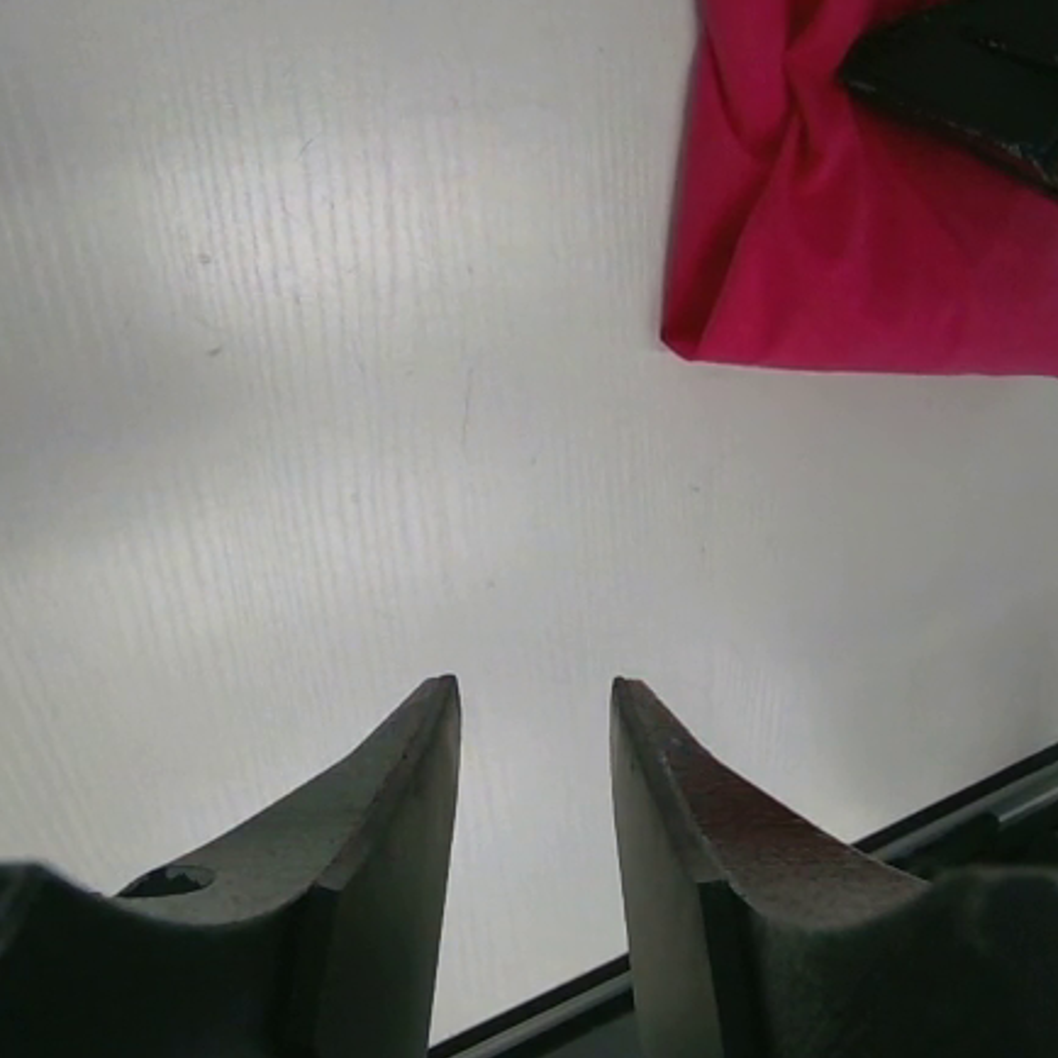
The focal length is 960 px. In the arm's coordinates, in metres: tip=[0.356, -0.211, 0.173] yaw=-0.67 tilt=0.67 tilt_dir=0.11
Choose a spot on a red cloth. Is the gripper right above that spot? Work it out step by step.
Red cloth: at (842, 242)
Where the gripper would land: (268, 446)
Error right in the picture ≈ 0.180 m
Error up in the picture ≈ 0.050 m
Picture right, in the arm's axes = (cos(yaw), sin(yaw)) = (cos(-0.67), sin(-0.67)) = (0.784, -0.621)
Picture up, in the arm's axes = (-sin(yaw), cos(yaw)) = (0.621, 0.784)
Move = error right * picture right + error up * picture up = 0.180 * (0.784, -0.621) + 0.050 * (0.621, 0.784) = (0.172, -0.073) m
Target = tip + move = (0.356, -0.211) + (0.172, -0.073) = (0.528, -0.284) m
Distance to move = sqrt(0.172^2 + (-0.073)^2) = 0.187 m
Lined up (within 0.02 m)? 0.187 >= 0.02, so no
